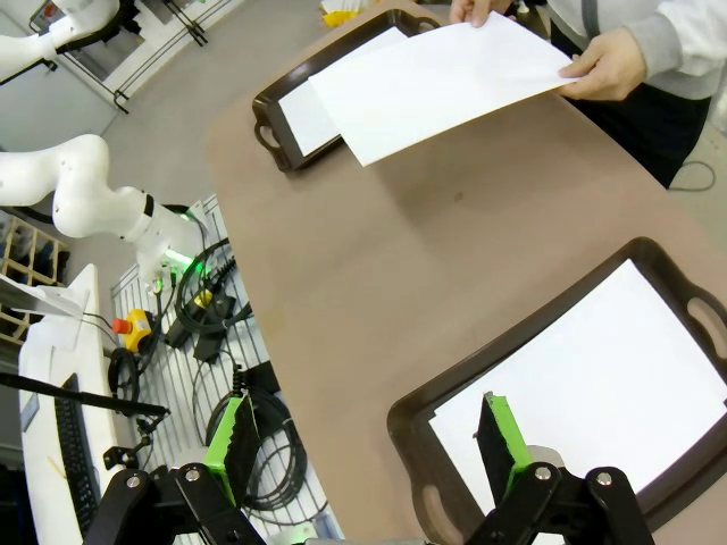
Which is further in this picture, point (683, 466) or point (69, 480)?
point (69, 480)

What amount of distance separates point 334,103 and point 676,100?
55.1cm

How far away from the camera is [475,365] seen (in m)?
0.454

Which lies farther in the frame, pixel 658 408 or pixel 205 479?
pixel 658 408

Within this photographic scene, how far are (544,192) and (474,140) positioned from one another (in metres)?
0.142

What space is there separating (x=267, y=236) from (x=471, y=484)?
1.623 feet

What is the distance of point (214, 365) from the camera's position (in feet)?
2.654

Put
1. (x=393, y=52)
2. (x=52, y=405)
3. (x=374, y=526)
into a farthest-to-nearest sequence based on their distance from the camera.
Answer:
(x=52, y=405) → (x=393, y=52) → (x=374, y=526)

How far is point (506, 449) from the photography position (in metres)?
0.101

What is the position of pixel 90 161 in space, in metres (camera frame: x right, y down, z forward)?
(-0.549, -0.245, 0.658)

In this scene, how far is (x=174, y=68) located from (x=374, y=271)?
3773mm

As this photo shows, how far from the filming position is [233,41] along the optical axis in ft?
9.353

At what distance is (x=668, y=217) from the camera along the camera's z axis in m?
0.421

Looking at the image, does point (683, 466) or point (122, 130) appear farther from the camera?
point (122, 130)

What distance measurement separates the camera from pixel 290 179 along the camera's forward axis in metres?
0.705

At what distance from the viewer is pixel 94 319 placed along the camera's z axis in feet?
3.227

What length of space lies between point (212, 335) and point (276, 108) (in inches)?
19.54

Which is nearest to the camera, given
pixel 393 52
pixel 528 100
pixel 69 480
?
pixel 393 52

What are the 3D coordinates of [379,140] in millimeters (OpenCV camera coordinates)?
(15, -155, 421)

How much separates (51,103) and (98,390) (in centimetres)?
393.6

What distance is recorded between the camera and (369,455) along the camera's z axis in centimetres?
47.5

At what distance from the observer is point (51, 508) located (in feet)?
2.526

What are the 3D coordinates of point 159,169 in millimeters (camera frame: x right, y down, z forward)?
(-1421, -792, 2493)
